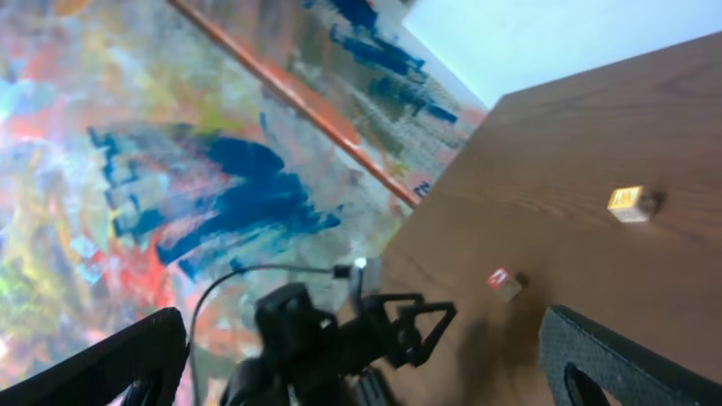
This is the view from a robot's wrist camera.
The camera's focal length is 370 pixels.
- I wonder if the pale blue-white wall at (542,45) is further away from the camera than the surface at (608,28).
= Yes.
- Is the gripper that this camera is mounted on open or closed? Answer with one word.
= Open
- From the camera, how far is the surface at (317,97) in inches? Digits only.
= 46.9
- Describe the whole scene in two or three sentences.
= The tilted view shows a brown, wood-like surface with two small cubes on it, one with a yellow face and one with a red face. A blurry black robot arm with a cable reaches in from the bottom, in front of a backdrop splashed with colourful paint. A plain pale area is at the top right, and dark gripper fingers show at the lower edges.
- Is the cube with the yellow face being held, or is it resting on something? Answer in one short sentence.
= It is resting on the brown surface.
